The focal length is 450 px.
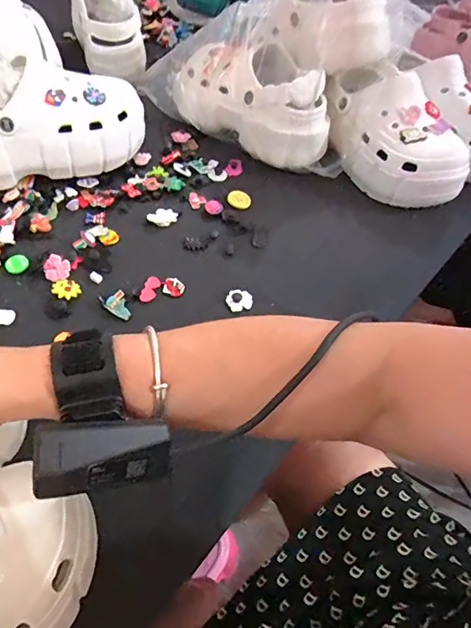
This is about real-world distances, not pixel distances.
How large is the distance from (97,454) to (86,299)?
10.69 inches

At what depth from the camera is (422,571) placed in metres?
0.477

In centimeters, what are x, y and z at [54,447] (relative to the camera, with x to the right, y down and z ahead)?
(-9.1, 6.7, 22.0)

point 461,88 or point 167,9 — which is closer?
point 461,88

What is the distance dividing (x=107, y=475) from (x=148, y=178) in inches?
17.68

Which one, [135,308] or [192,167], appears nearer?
[135,308]

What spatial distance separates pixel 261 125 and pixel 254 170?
56 mm

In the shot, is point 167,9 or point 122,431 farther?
point 167,9

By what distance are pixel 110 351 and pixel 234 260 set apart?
0.946 feet

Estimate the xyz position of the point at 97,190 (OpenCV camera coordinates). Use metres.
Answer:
(-0.177, -0.156, 0.571)

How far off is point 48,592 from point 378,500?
404 mm

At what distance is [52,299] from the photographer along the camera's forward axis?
0.455 metres

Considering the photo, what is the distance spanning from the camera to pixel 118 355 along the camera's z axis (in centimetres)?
25.7

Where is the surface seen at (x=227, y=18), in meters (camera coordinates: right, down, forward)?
(-0.012, -0.417, 0.656)

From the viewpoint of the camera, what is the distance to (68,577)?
26.7 centimetres

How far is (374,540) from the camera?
51.3cm

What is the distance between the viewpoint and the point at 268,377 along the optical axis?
0.266m

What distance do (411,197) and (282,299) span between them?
9.09 inches

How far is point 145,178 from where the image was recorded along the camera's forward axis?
0.589 meters

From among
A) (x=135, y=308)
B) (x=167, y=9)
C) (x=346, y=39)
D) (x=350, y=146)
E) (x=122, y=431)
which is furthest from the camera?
(x=167, y=9)

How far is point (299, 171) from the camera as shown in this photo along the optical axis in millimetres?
598

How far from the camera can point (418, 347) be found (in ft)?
0.869

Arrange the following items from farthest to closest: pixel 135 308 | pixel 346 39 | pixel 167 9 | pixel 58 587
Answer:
pixel 167 9 → pixel 346 39 → pixel 135 308 → pixel 58 587
